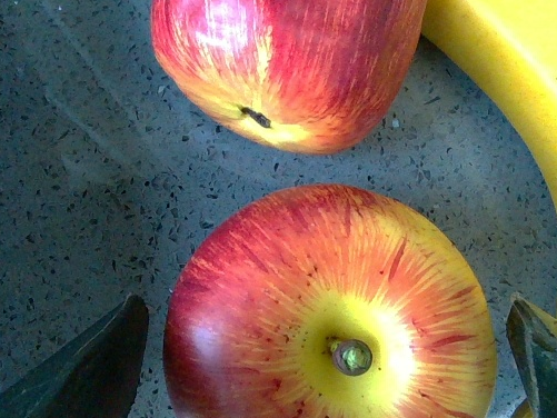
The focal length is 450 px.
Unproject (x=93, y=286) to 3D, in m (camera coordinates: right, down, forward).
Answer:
(-0.061, 0.026, 0.146)

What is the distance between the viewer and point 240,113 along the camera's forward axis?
12.6 centimetres

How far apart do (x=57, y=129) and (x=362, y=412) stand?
0.438ft

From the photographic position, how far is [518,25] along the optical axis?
128mm

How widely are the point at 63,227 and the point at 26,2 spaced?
0.08 m

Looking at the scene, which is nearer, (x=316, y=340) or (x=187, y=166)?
(x=316, y=340)

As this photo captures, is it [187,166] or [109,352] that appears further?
[187,166]

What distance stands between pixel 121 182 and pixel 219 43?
0.08 m

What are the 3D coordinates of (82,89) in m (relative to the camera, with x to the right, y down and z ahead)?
(-0.068, -0.042, 0.156)

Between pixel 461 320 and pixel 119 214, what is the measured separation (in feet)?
0.37

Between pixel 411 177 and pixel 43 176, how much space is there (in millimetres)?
127

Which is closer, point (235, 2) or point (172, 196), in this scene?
point (235, 2)

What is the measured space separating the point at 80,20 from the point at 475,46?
0.443 ft

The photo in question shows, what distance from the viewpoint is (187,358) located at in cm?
8.6

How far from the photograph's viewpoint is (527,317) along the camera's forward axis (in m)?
0.09

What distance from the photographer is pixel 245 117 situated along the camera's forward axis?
128 millimetres

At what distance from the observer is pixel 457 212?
0.515ft

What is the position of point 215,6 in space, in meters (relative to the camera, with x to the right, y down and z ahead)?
(-0.013, -0.042, 0.092)

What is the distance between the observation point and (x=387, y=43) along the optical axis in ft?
0.33

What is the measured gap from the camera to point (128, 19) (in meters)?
0.16

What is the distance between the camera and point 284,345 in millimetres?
83
